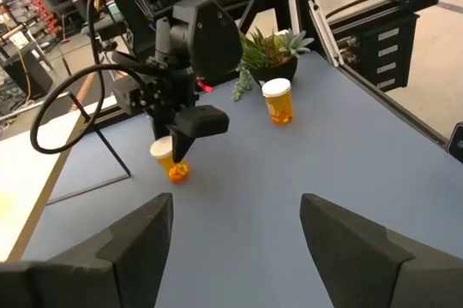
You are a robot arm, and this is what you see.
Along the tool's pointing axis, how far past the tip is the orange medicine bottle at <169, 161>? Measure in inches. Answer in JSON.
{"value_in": 11.9}
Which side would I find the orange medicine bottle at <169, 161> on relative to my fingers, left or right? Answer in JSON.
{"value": "left"}
